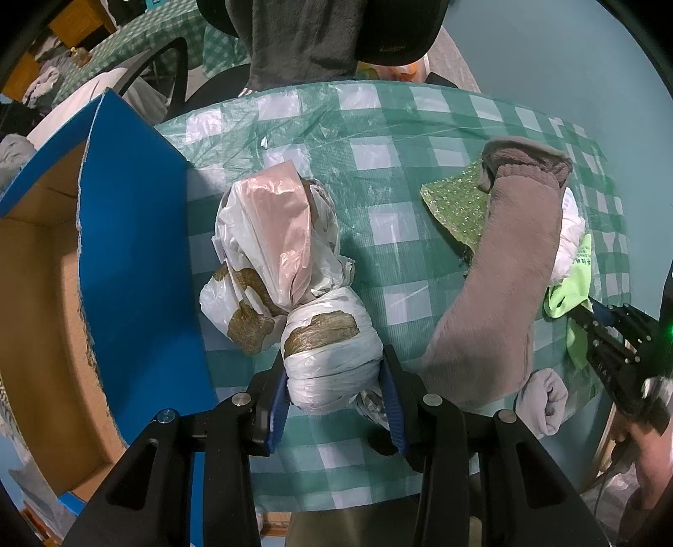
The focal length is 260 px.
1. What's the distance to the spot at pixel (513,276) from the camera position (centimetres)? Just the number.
12.6
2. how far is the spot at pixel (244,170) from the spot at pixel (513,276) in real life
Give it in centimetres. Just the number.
20.1
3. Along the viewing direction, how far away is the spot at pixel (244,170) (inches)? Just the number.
7.0
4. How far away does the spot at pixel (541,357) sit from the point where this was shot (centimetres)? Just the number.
19.1
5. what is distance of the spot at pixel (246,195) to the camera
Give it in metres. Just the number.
0.083
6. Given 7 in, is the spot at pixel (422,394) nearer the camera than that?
yep
